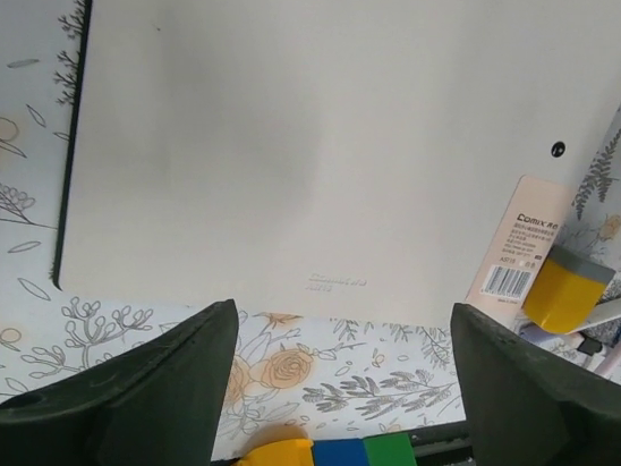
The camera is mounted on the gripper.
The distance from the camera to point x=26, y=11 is 16 centimeters.
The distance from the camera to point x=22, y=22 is 16 centimeters.
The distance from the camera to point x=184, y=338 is 11 centimeters.
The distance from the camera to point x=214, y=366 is 12 centimeters.
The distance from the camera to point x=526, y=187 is 24 centimeters.
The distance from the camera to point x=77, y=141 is 18 centimeters.
